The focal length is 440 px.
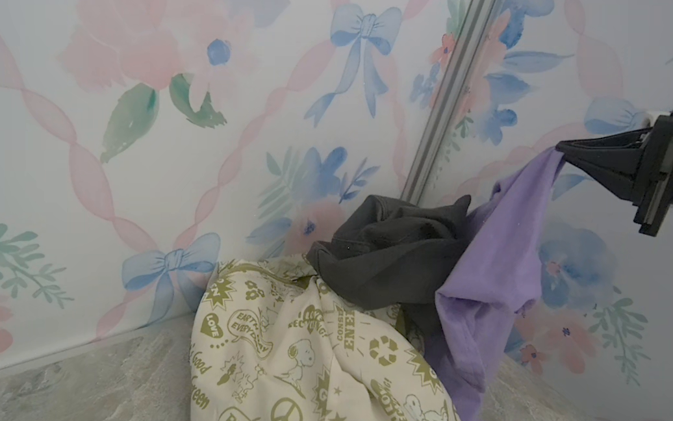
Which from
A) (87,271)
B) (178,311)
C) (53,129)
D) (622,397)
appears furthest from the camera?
(622,397)

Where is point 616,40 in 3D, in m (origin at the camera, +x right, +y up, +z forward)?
(0.390, 0.222, 0.687)

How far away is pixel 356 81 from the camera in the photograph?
679 mm

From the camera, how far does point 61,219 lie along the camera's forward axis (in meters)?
0.433

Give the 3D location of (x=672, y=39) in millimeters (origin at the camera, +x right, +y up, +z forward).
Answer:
(436, 208, 648)

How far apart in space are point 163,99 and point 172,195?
0.372ft

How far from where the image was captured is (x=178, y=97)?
1.574 feet

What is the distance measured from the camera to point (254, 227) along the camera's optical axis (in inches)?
25.53

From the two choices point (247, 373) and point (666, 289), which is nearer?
point (247, 373)

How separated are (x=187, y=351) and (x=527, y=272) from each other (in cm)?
39.7

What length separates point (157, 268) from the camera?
1.799 ft

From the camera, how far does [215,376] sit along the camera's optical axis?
421mm

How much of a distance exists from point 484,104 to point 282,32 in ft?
1.395

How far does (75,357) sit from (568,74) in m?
0.789

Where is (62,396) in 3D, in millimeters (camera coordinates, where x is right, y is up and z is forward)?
(-290, -184, 419)

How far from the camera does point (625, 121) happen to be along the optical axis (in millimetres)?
688

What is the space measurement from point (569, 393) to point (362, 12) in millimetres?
658

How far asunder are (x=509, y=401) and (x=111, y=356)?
0.547m

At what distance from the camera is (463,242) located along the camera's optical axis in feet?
1.625

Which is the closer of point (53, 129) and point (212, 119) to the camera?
point (53, 129)

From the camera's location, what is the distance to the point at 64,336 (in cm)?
48.5

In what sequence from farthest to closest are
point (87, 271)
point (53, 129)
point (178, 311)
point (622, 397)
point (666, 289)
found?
point (622, 397)
point (666, 289)
point (178, 311)
point (87, 271)
point (53, 129)

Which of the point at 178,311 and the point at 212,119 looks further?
the point at 178,311
